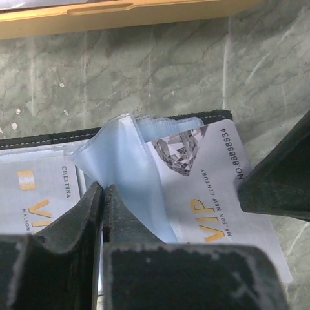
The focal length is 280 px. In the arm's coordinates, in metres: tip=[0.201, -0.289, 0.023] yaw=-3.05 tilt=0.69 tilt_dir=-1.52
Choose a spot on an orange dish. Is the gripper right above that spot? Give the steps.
Orange dish: at (70, 22)
Going straight down, the gripper lands at: (105, 180)
Offset right in the image ≈ -0.015 m
Offset up in the image ≈ 0.079 m
Image right, in the arm's axes = (cos(yaw), sin(yaw)) = (cos(-3.05), sin(-3.05)) = (-0.996, -0.091)
Image up, in the arm's axes = (-sin(yaw), cos(yaw)) = (0.091, -0.996)
Move = offset right × image right + offset up × image up = -0.015 × (-0.996, -0.091) + 0.079 × (0.091, -0.996) = (0.022, -0.077) m
Goal = tip + move = (0.201, -0.289) + (0.022, -0.077) = (0.223, -0.366) m
Distance to move = √(0.022² + (-0.077)²) = 0.080 m
Lined up (within 0.02 m)? 0.080 ≥ 0.02, so no
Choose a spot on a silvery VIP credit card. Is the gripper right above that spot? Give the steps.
Silvery VIP credit card: at (18, 194)
Going straight down, the gripper lands at: (105, 180)
Offset right in the image ≈ -0.051 m
Offset up in the image ≈ -0.008 m
Image right, in the arm's axes = (cos(yaw), sin(yaw)) = (cos(-3.05), sin(-3.05)) = (-0.996, -0.091)
Image up, in the arm's axes = (-sin(yaw), cos(yaw)) = (0.091, -0.996)
Move = offset right × image right + offset up × image up = -0.051 × (-0.996, -0.091) + (-0.008) × (0.091, -0.996) = (0.050, 0.013) m
Goal = tip + move = (0.201, -0.289) + (0.050, 0.013) = (0.251, -0.276) m
Distance to move = √(0.050² + 0.013²) = 0.052 m
Lined up (within 0.02 m)? 0.052 ≥ 0.02, so no
